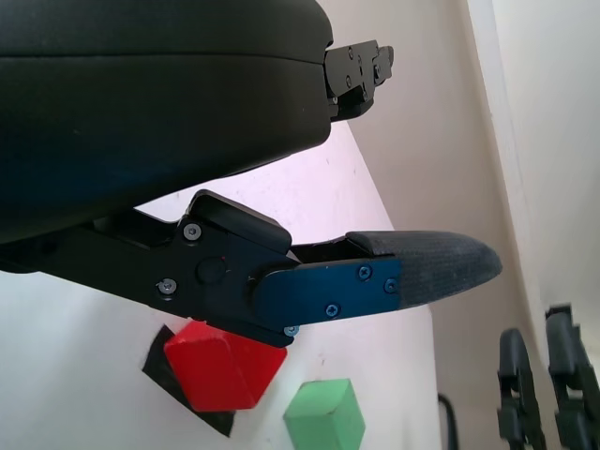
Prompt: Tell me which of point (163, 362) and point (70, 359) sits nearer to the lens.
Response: point (70, 359)

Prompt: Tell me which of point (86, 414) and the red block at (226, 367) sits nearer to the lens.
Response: point (86, 414)

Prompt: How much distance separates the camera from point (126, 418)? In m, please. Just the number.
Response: 0.143

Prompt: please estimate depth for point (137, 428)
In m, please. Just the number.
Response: 0.147

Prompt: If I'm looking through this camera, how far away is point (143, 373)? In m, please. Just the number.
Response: 0.154

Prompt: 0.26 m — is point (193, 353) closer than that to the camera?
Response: yes

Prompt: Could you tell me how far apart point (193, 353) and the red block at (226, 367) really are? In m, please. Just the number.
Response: 0.016

